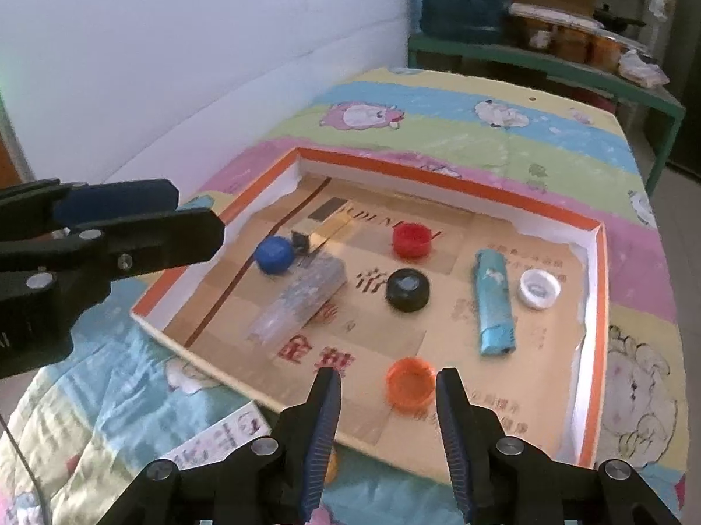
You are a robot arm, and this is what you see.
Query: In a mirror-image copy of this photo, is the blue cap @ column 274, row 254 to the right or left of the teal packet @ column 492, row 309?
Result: Right.
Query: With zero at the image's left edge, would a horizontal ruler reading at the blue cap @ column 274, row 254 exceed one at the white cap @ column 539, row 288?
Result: No.
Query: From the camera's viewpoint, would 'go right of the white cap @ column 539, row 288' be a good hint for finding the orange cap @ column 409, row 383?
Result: No.
